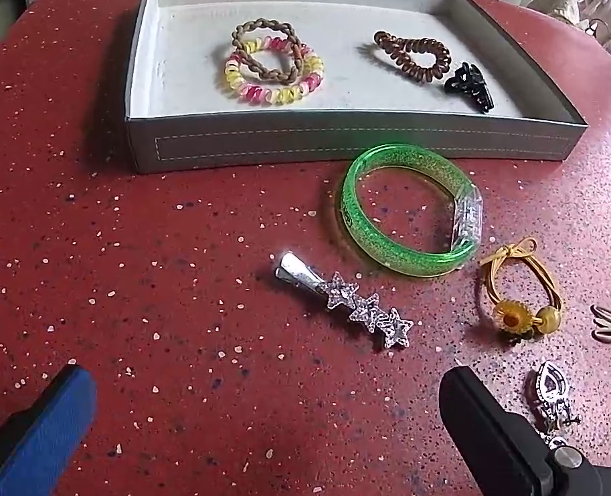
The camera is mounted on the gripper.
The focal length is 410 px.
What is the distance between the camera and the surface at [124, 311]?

That's 15.9cm.

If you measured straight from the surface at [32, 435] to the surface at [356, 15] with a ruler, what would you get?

Just about 37.2cm.

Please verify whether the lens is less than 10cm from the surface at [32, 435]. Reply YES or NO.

YES.

